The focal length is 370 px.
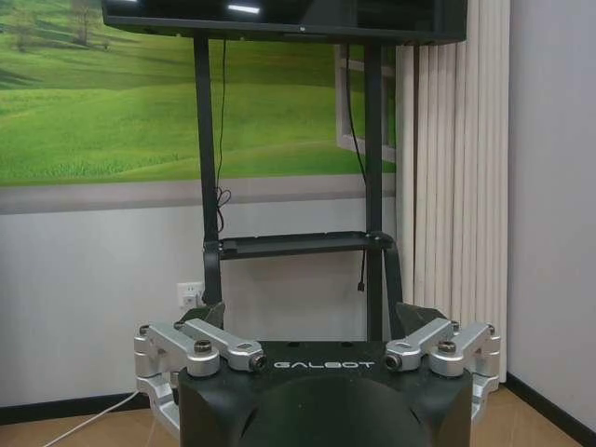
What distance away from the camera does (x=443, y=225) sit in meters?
1.179

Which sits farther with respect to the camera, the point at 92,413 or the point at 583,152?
the point at 92,413

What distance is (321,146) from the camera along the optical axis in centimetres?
122.7

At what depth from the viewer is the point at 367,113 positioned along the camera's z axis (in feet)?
3.747

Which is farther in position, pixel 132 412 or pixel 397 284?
pixel 132 412

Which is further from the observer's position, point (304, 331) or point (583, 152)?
point (304, 331)

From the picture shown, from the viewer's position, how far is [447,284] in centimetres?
120.9

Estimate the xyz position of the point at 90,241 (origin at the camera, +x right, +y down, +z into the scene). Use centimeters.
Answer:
(-64.7, 4.8, 115.6)

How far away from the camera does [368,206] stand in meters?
1.178

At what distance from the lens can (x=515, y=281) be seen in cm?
123.5

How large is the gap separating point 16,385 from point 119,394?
0.324 m

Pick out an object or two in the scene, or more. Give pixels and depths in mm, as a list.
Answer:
- black TV stand [290, 244]: 1024 mm

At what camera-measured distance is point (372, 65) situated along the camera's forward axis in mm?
1112

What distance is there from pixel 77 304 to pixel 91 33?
2.774 ft

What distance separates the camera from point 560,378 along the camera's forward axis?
3.591ft

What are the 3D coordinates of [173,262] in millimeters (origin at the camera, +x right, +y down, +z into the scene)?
(-396, 118, 1206)

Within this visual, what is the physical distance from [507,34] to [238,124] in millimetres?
894

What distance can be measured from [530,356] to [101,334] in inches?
56.47
